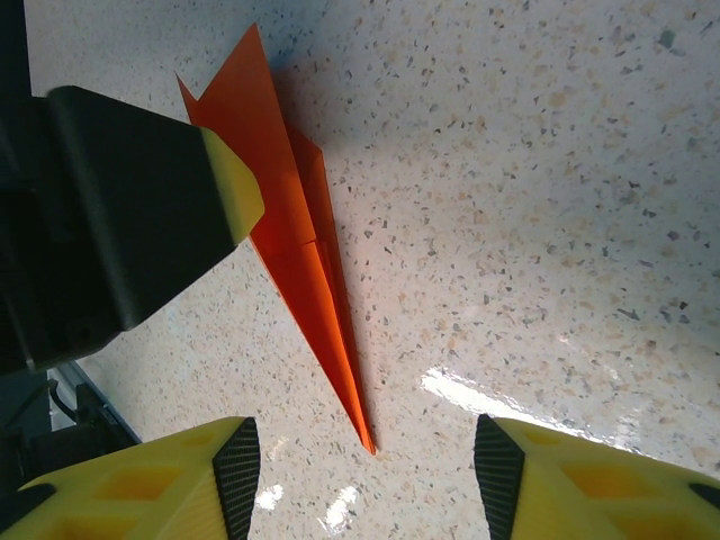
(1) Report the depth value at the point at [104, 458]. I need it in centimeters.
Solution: Looks like 7.1 centimeters.
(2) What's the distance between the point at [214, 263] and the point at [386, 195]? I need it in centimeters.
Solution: Roughly 7.5 centimeters in a straight line.
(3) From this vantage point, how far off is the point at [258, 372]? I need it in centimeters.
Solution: I'd say 25.0 centimeters.
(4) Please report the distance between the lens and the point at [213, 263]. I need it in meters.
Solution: It's 0.125 meters away.
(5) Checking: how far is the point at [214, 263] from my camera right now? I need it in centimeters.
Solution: It's 12.5 centimeters away.
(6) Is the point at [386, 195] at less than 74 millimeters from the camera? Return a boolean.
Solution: false
